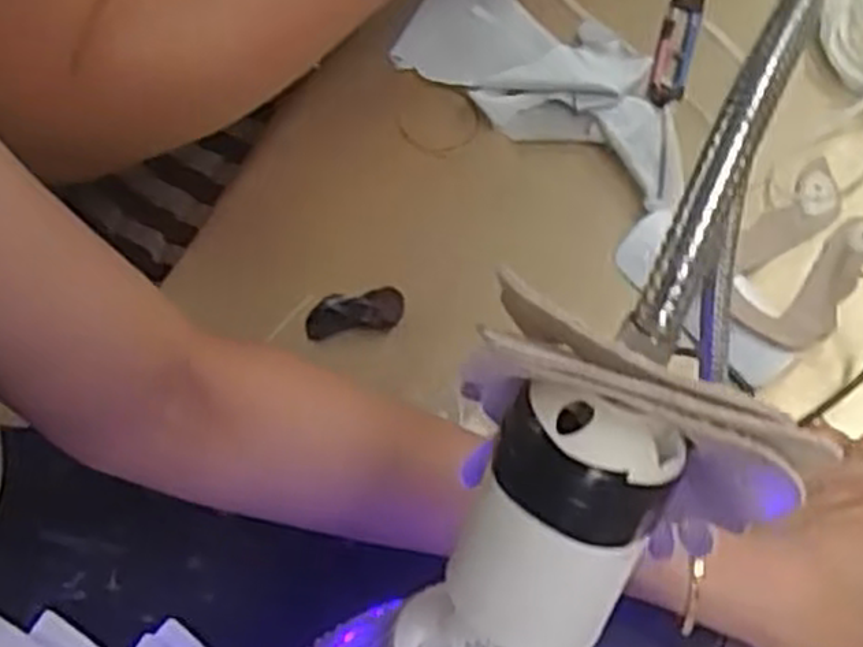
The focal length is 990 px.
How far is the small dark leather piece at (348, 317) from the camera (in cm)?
50.1
